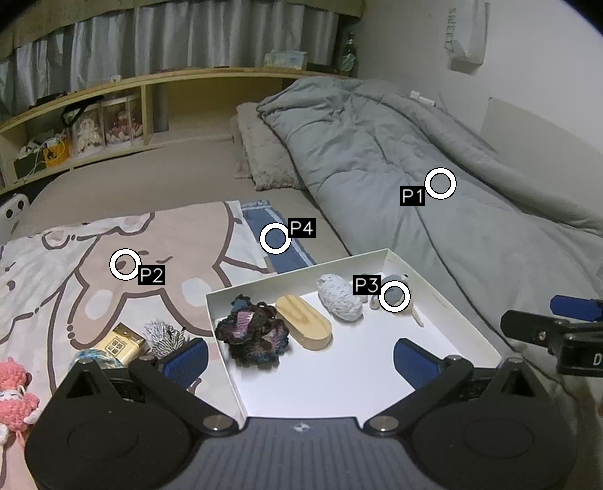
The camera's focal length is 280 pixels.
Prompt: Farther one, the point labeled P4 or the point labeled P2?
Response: the point labeled P4

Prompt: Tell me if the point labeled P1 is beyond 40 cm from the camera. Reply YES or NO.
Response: YES

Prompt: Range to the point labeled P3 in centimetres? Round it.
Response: 40 cm

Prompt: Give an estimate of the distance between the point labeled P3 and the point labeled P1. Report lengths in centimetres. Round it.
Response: 28 cm

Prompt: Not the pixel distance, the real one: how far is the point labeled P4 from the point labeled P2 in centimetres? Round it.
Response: 29 cm

